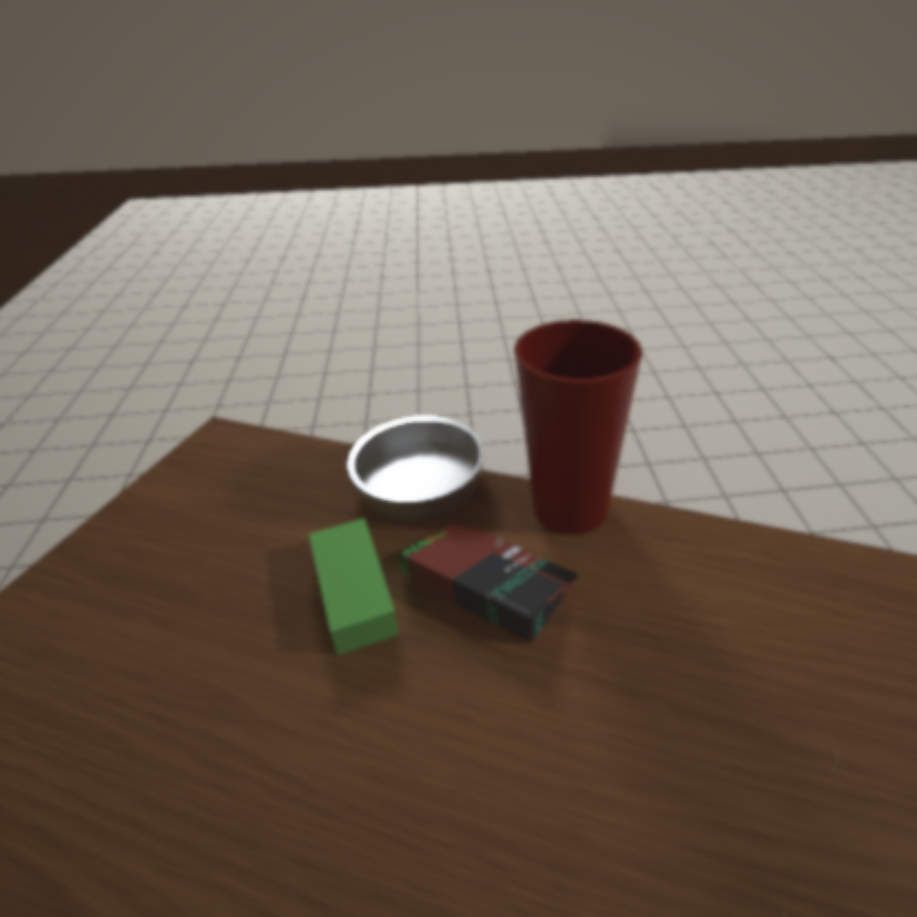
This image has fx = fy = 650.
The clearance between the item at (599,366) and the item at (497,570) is 0.9 in.
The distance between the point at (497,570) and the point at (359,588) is 2.9 in.
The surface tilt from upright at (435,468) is 90°.
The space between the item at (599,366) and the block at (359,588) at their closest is 3.8 in.
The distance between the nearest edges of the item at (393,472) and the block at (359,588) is 0.6 in.
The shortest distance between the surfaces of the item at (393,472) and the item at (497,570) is 0.4 in.
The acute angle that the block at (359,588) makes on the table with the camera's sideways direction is 71°.
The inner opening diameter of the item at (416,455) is 3.2 in.
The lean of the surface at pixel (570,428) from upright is 5°.
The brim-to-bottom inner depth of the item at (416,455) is 0.7 in.
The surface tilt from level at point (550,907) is 0°.
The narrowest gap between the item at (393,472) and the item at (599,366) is 1.3 in.
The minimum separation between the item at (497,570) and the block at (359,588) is 0.5 in.
